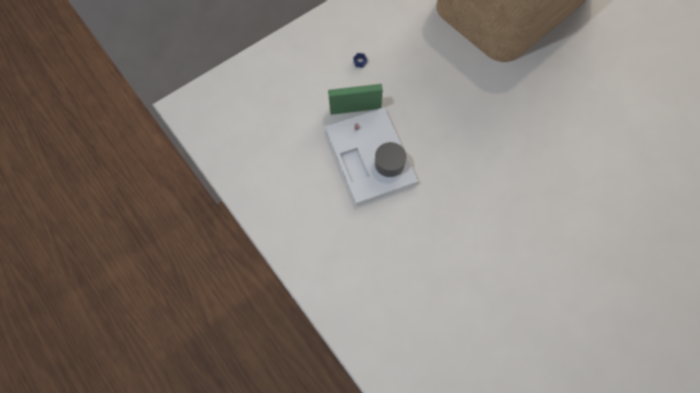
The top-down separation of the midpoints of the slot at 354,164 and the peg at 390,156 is 48 mm.
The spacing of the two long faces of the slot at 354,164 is 26 mm.
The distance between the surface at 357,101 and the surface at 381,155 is 95 mm.
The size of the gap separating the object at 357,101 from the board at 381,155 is 6 mm.
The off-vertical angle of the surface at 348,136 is 90 degrees.
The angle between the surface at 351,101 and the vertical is 0 degrees.
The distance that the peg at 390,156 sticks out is 22 mm.
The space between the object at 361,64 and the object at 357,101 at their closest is 63 mm.
